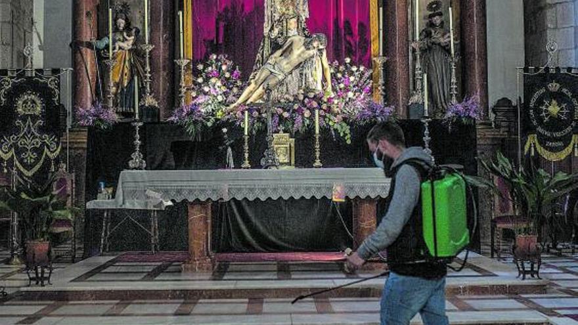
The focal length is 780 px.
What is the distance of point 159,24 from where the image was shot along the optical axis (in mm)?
11391

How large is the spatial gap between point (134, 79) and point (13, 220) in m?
2.61

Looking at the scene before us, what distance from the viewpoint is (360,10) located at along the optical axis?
11.7m

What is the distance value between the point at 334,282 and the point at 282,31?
16.3 ft

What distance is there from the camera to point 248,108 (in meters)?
10.2

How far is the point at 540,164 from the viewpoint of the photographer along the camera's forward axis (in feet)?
38.7

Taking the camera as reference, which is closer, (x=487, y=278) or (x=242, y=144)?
(x=487, y=278)

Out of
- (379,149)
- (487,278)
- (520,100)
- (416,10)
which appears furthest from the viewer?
(520,100)

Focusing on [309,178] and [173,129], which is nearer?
[309,178]

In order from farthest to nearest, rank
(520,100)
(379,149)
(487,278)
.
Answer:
(520,100), (487,278), (379,149)

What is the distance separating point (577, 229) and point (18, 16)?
9338 mm

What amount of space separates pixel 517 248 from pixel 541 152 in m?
3.89

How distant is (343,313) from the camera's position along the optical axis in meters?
6.25

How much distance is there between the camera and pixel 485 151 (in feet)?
36.8

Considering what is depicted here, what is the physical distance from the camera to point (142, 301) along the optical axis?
6.97 meters

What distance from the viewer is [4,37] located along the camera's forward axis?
12.4m

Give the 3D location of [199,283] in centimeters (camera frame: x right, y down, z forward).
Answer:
(-84, 113, 727)

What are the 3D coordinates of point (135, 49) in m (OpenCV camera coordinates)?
(-2.25, -1.66, 11.44)

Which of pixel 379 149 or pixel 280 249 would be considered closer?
pixel 379 149

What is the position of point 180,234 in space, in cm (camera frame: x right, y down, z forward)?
(-142, 95, 1025)

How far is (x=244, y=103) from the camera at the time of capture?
34.1ft

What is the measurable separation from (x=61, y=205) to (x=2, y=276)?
1.16 m

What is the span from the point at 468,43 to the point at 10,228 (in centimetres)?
716
